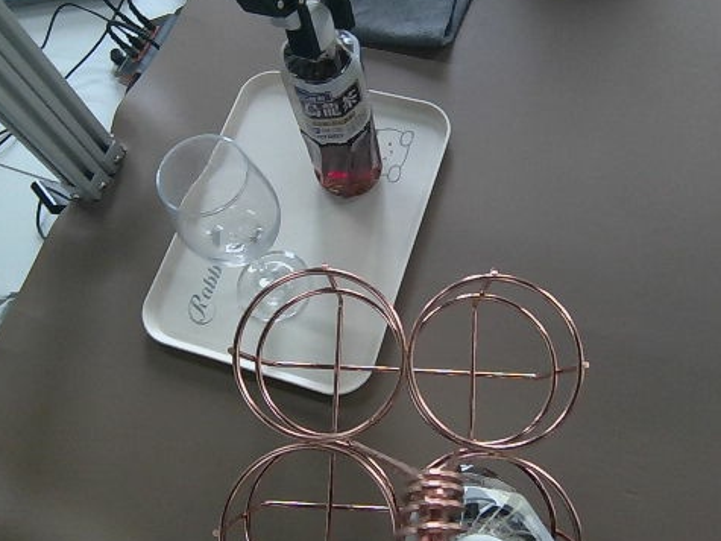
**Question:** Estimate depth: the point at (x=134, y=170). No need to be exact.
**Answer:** about 72 centimeters

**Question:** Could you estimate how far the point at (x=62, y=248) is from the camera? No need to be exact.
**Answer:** about 69 centimeters

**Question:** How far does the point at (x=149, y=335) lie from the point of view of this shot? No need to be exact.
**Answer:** about 65 centimeters

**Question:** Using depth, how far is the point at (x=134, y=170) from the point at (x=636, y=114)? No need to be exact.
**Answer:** about 50 centimeters

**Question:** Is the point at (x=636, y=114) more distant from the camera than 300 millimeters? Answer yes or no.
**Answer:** yes

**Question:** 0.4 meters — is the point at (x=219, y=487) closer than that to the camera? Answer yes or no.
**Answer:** no

